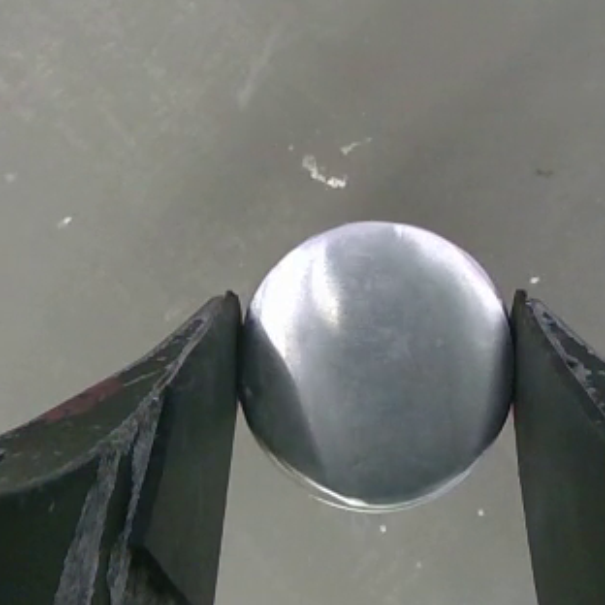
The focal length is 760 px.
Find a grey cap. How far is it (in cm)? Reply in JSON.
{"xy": [377, 355], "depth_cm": 13.8}
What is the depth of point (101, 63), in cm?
22.7
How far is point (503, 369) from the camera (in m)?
0.141
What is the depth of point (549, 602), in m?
0.114
